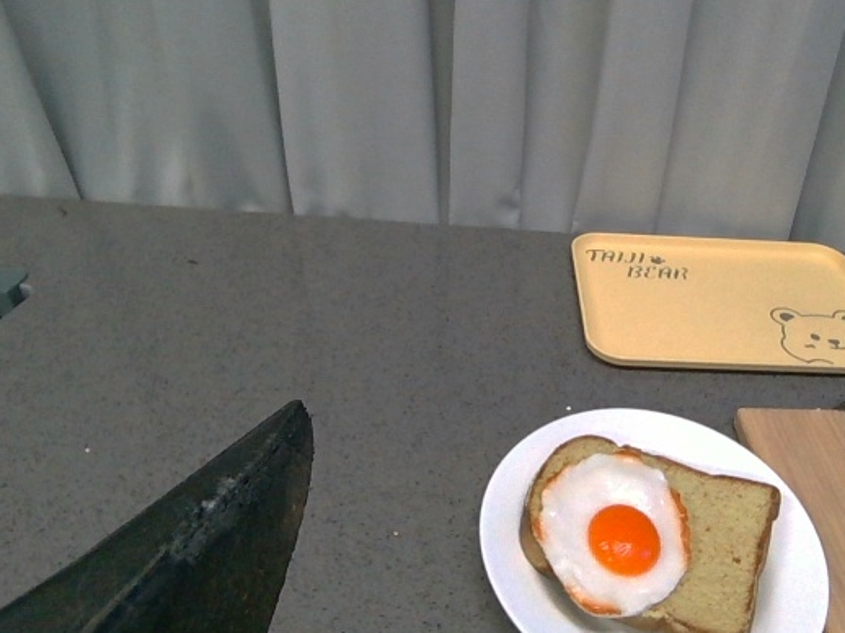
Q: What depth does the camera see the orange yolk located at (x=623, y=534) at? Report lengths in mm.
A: About 346mm
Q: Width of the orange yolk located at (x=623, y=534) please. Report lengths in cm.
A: About 3.9cm
